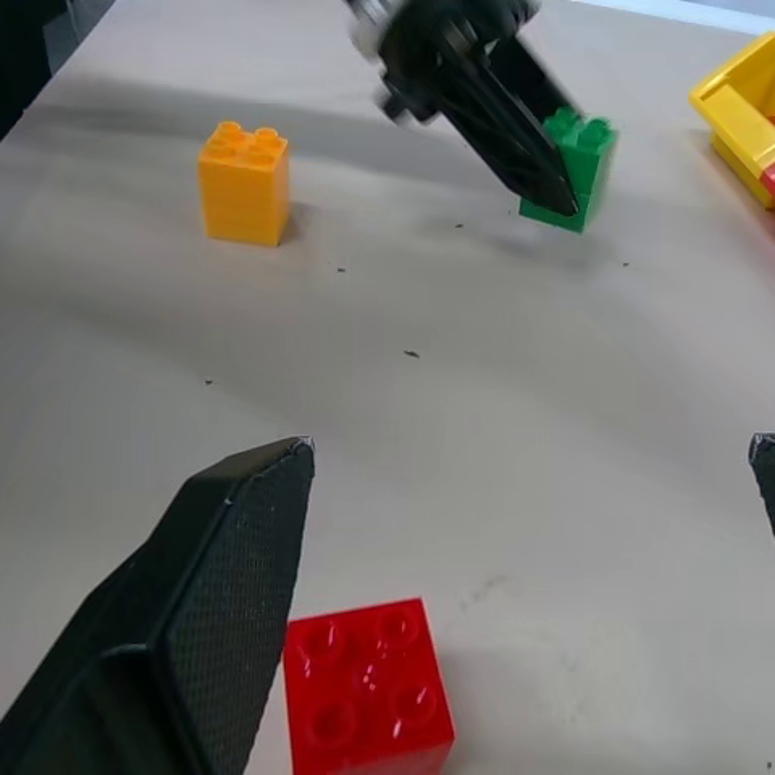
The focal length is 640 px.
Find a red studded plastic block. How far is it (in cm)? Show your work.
Position in the image: (368, 706)
Endpoints: (287, 703), (441, 684)
Apparent span = sqrt((441 - 287)^2 + (703 - 684)^2) = 155 px
Real span: about 3.1 cm
Distance = focal length * real span / apparent span = 640 * 3.1 / 155 = 12.8 cm
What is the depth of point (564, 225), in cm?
30.4
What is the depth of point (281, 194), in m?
0.270
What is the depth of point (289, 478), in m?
0.091
